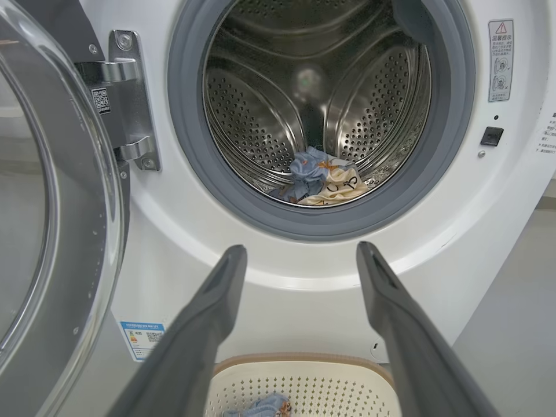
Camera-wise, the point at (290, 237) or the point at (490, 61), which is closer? The point at (490, 61)
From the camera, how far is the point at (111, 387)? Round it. 0.50 metres
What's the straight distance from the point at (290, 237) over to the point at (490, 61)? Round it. 0.30 metres
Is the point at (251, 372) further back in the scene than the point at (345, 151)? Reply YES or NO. NO
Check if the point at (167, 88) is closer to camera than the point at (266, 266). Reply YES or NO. YES
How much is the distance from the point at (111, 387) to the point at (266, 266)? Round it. 0.36 metres
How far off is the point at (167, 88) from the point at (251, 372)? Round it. 0.38 metres
